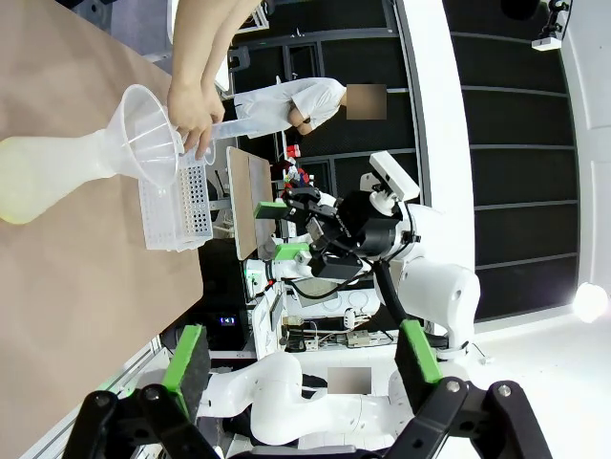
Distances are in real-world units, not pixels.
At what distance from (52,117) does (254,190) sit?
1.782m

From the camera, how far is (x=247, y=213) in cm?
194.9

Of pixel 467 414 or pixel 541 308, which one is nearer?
pixel 467 414

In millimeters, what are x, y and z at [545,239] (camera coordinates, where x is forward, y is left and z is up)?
(4321, -3630, -60)

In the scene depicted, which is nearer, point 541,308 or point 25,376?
point 25,376

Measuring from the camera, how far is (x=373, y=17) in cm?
469.8

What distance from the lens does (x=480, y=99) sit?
13.553ft

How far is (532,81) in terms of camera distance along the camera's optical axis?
3.989m

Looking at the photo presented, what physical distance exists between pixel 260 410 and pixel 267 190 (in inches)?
78.84

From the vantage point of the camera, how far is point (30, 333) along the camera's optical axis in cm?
31.2

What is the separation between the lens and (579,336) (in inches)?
139.91

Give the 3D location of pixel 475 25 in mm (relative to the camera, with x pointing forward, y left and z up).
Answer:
(3959, -2511, 3076)

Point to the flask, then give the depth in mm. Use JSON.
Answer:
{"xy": [43, 172], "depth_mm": 272}

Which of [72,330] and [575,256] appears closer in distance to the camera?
[72,330]

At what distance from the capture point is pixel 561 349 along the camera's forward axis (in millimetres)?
3388

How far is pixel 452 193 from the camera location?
4152 mm

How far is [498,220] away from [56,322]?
505.0 centimetres

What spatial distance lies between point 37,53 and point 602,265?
5617mm
